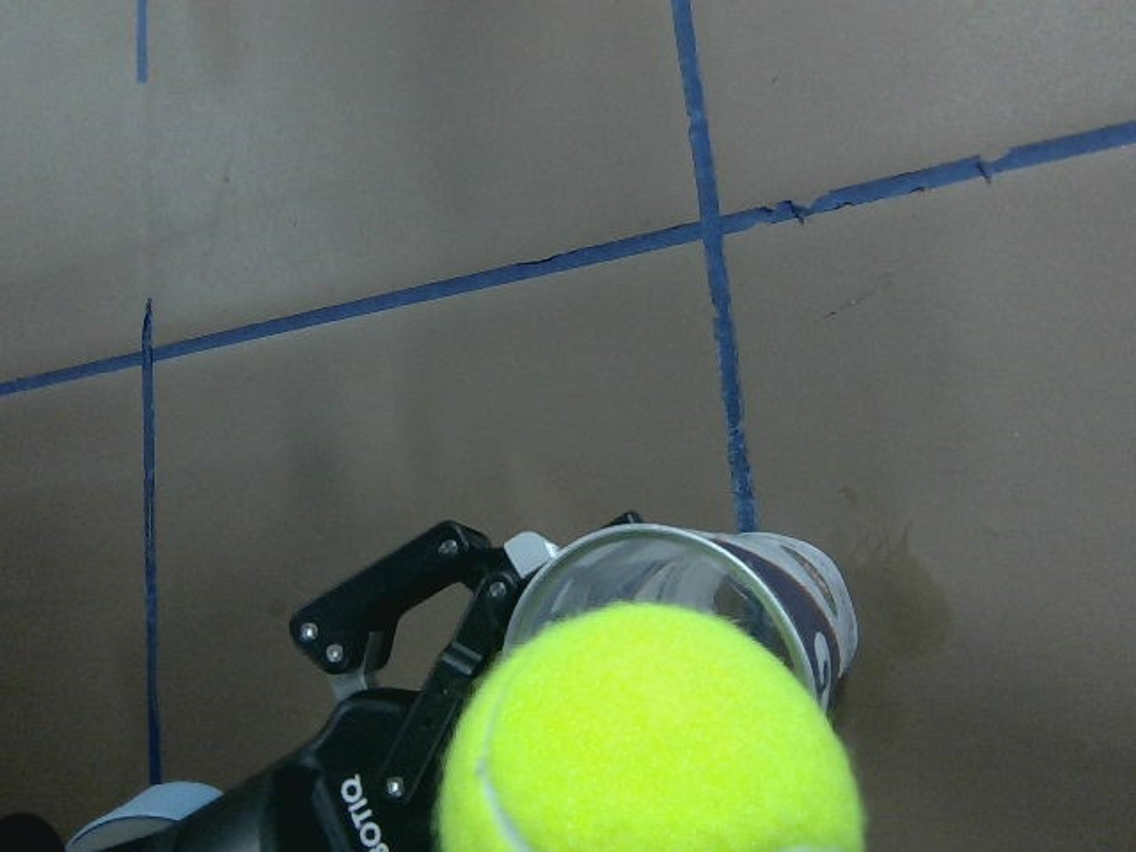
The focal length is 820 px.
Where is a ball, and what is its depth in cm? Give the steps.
Pixel: (641, 728)
Opposite edges: (457, 727), (831, 727)
Span in the image = 831 − 457 = 374 px
Actual span ≈ 6.4 cm
Depth = focal length × actual span / span in the image = 820 × 6.4 / 374 = 14.0 cm
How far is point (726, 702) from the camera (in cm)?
13.6
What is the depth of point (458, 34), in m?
0.492
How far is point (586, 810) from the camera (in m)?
0.121
